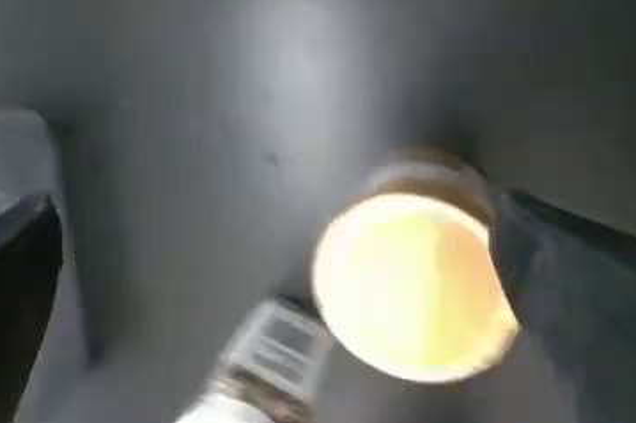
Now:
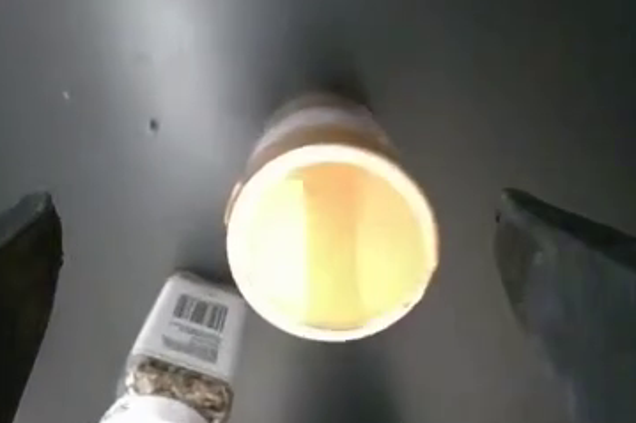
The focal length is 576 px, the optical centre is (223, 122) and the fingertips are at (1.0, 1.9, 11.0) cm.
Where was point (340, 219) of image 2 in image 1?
[426, 267]
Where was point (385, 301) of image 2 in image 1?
[463, 350]
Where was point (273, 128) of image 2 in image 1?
[378, 175]
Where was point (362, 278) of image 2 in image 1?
[443, 325]
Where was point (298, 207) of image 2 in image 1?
[388, 252]
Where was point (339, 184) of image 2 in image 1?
[428, 235]
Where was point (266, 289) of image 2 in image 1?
[352, 325]
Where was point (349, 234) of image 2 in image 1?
[434, 282]
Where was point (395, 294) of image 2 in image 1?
[474, 345]
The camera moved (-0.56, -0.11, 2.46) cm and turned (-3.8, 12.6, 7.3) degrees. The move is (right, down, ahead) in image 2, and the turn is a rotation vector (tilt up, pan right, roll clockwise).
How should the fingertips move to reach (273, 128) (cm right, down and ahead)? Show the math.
In image 1: (378, 175)
Lens distortion: small, but the parallax is too slight for a reliable depth
Depth by eye ≈ 24.4 cm
Right of the camera = (x - centre x) · depth / focal length = (273 - 223) · 24.4 / 576 = 2.1 cm
Down from the camera = (y - centre y) · depth / focal length = (128 - 122) · 24.4 / 576 = 0.3 cm
Offset = (right, down, depth) - fingertips = (2.1, 0.3, 24.4) - (1.0, 1.9, 11.0) = (1.1, -1.6, 13.4) cm
If I closed now, would that point be between the fingertips? no
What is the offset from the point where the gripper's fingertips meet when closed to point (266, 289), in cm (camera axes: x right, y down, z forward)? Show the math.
In image 1: (352, 325)
Lens distortion: small
Corrected for the turn = (352, 325) rotated by (3.8, -12.6, -7.3) degrees = (243, 269)
Disparity in x = 243 - 266 = -23 px
Pixels from centre = 243 - 223 = 20 px
Depth = (focal length · move right - pixels from centre · move ahead) / disparity = (576 · (-0.56) - 20 · 2.46) / (-23) = (-322.56 - 49.2) / (-23) = -371.76 / (-23) = 16.2 cm
Right of the camera = (x - centre x) · depth / focal length = (266 - 223) · 16.2 / 576 = 1.2 cm
Down from the camera = (y - centre y) · depth / focal length = (289 - 122) · 16.2 / 576 = 4.7 cm
Offset = (right, down, depth) - fingertips = (1.2, 4.7, 16.2) - (1.0, 1.9, 11.0) = (0.2, 2.8, 5.2) cm
If I closed now, would that point be between the fingertips? no
